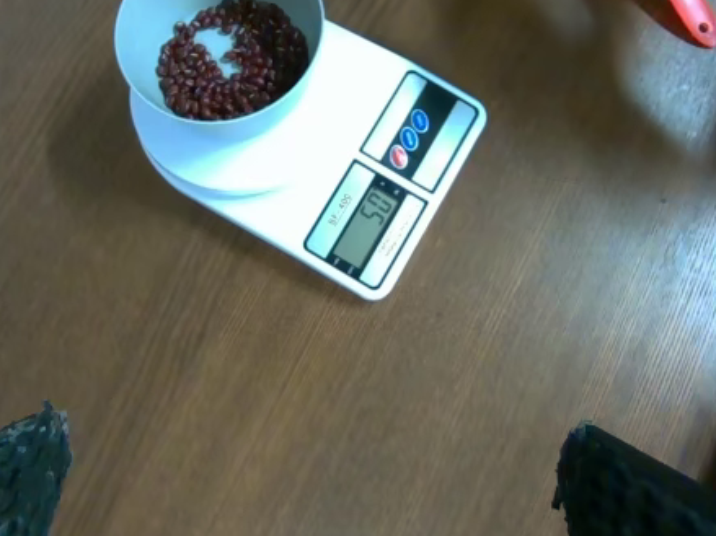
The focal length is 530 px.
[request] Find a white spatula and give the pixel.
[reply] Not in view.
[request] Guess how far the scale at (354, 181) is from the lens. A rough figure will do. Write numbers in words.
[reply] Thirty-four centimetres.
